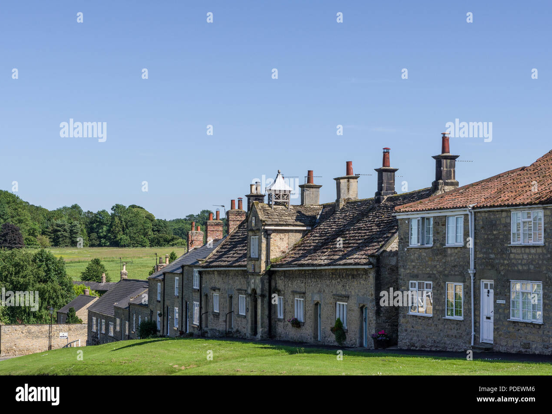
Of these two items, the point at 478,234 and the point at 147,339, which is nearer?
the point at 478,234

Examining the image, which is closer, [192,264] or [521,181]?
[521,181]

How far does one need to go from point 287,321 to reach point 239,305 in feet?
21.0

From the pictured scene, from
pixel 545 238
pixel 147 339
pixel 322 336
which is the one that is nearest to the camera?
pixel 545 238

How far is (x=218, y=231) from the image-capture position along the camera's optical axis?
63.8 m

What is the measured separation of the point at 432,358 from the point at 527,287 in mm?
4606

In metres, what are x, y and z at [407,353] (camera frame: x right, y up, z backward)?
(5.72, -6.39, -29.96)

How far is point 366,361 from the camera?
26.6 metres

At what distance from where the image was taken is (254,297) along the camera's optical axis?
4437 centimetres

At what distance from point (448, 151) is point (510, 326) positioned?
11.4 meters

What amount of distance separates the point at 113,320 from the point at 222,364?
4801cm

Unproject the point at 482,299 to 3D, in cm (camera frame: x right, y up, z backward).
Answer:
(868, -389, -2879)

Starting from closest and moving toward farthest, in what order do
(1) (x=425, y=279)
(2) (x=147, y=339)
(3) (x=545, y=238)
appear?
(3) (x=545, y=238) → (1) (x=425, y=279) → (2) (x=147, y=339)

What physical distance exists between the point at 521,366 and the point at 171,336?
39.7 metres

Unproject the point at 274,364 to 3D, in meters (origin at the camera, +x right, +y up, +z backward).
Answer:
(-0.07, -6.15, -26.73)

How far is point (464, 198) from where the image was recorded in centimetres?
3088

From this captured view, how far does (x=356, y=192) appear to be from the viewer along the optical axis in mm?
45318

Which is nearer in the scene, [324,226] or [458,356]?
[458,356]

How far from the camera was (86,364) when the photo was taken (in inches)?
1339

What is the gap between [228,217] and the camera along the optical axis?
58.2 meters

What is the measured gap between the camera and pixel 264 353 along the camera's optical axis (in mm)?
32249

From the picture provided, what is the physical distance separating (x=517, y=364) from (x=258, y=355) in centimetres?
1265

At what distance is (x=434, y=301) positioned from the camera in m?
31.3
